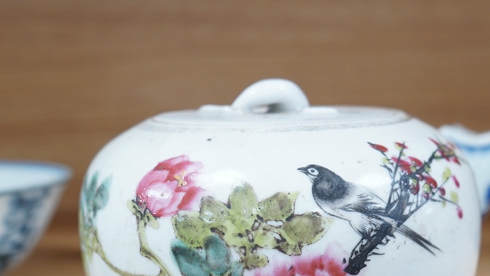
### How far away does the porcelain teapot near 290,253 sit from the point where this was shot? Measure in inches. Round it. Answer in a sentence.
Measured from the camera, the porcelain teapot near 290,253 is 12 inches away.

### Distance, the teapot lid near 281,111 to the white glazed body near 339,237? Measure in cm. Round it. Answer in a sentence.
The distance separating the teapot lid near 281,111 and the white glazed body near 339,237 is roughly 6 centimeters.

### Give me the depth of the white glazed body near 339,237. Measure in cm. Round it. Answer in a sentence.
The distance between the lens and the white glazed body near 339,237 is 32 centimeters.

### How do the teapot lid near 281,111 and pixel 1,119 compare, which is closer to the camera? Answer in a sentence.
Out of the teapot lid near 281,111 and pixel 1,119, closest to the camera is the teapot lid near 281,111.

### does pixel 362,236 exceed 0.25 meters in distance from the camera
yes

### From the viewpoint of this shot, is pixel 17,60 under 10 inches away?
no

